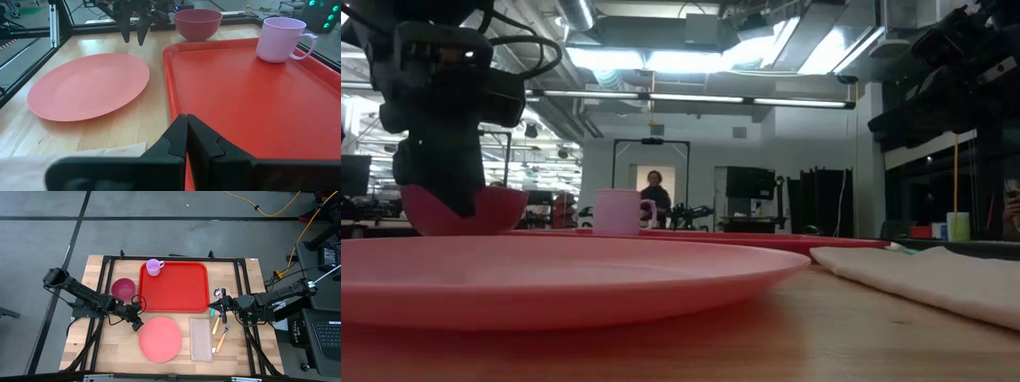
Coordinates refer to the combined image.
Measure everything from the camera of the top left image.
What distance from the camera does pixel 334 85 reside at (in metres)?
0.346

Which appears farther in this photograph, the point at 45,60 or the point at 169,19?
the point at 169,19

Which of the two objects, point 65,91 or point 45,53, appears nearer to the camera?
point 65,91

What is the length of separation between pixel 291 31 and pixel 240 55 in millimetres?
127

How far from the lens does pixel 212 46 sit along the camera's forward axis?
20.04 inches

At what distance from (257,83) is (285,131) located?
13.1cm

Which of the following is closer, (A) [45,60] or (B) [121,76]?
(B) [121,76]

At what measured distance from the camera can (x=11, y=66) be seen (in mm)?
452

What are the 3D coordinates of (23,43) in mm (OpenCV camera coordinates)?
(-521, -184, 599)

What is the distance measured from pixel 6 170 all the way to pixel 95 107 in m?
0.152

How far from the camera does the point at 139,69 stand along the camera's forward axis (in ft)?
1.388

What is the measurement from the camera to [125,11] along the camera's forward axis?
0.398m

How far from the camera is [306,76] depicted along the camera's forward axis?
387 millimetres

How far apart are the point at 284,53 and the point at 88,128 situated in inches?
18.35

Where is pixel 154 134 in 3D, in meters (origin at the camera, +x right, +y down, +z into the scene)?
(-0.027, 0.065, 0.282)

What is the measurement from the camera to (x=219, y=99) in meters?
0.341

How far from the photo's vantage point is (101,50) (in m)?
0.536
